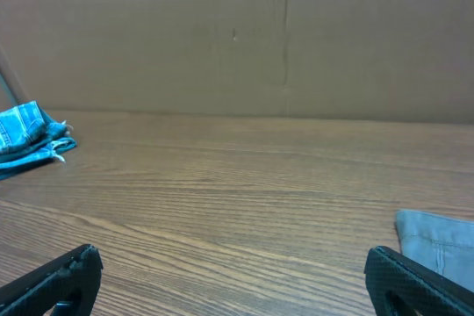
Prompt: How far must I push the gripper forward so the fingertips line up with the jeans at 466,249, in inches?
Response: Roughly 5.8 in.

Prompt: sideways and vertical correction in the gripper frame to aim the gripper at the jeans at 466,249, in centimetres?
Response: Aligning the claw with the jeans at 466,249 in the gripper frame takes 23.1 cm to the right and 12.9 cm down.

